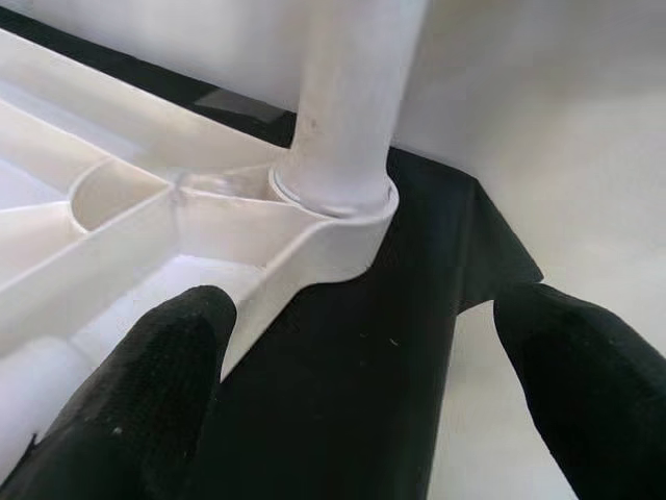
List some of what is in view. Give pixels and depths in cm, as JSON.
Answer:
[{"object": "socket", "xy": [339, 214], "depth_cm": 20.5}]

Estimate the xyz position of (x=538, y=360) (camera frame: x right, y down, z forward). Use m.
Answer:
(0.039, 0.022, 0.083)

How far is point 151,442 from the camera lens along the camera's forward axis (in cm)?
6.1

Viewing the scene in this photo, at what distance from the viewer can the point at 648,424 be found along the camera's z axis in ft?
0.20

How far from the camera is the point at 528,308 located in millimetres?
87

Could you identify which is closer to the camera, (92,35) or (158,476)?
(158,476)

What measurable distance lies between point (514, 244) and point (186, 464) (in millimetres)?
347

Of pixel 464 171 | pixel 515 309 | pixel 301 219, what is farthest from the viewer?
pixel 464 171

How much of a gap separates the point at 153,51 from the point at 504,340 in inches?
19.03

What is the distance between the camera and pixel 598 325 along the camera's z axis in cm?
7.0

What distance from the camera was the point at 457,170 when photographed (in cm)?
38.3

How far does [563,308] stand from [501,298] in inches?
0.92

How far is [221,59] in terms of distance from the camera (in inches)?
16.69

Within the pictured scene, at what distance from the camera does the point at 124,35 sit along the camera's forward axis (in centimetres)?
45.7

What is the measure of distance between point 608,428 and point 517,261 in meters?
0.32

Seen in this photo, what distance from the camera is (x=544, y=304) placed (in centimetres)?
8.2

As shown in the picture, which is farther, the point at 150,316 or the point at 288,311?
the point at 288,311

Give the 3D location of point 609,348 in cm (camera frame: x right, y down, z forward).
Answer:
(4.3, 1.6, 6.7)
